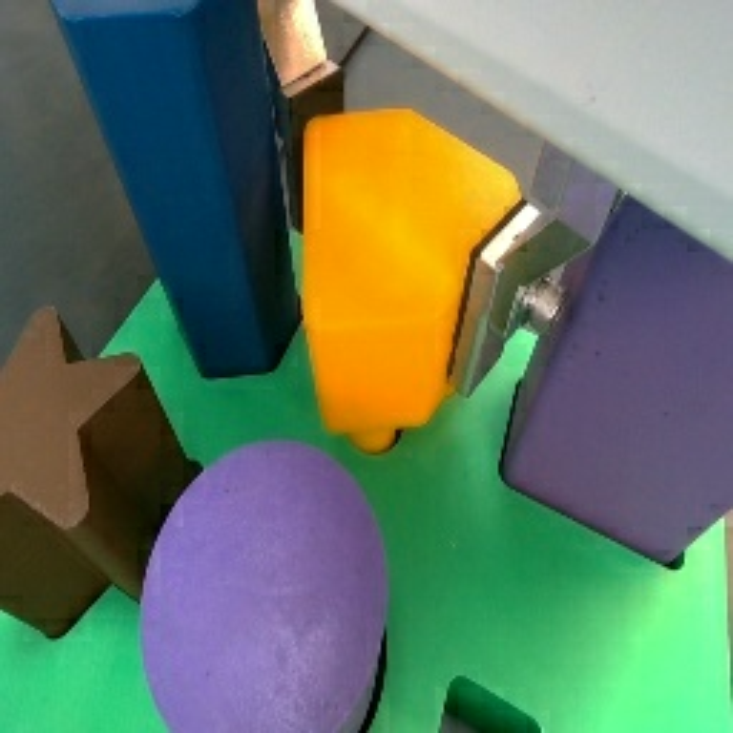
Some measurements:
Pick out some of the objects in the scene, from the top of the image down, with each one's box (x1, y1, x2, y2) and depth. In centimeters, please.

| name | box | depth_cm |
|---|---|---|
| blue block | [52, 0, 301, 378] | 10.3 |
| dark purple block | [504, 200, 733, 564] | 12.3 |
| green board | [0, 286, 730, 733] | 13.9 |
| brown star block | [0, 309, 198, 639] | 10.9 |
| purple oval block | [143, 441, 387, 733] | 8.9 |

